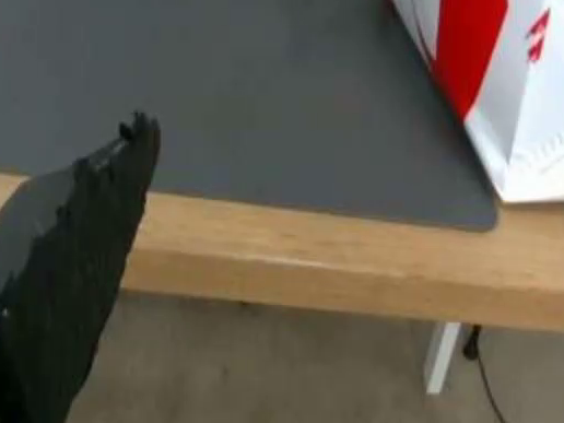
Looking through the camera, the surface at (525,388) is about 1.29 m away.
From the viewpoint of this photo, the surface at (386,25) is 0.46 m away.
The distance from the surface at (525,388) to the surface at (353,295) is 1.20 m.
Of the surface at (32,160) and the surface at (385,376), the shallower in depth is the surface at (32,160).
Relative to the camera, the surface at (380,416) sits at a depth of 1.21 m.
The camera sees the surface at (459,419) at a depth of 1.22 m.
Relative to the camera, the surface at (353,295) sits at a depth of 0.27 m.
